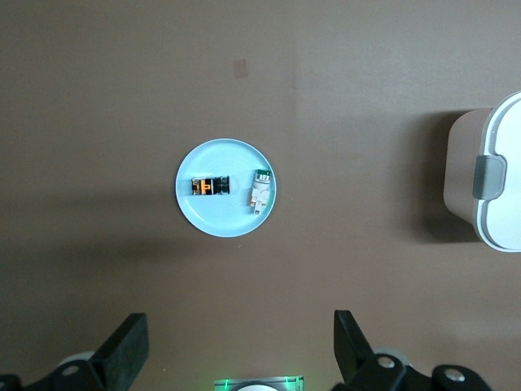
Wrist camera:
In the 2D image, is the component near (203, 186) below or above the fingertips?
Above.
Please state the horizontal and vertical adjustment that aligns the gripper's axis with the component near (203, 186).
Left by 9.6 cm / up by 4.8 cm.
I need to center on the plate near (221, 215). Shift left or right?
Left.
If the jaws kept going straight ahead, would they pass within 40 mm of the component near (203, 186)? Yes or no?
No.
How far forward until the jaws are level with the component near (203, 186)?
40.5 cm.
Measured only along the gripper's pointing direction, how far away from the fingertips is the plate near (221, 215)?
44.3 cm.
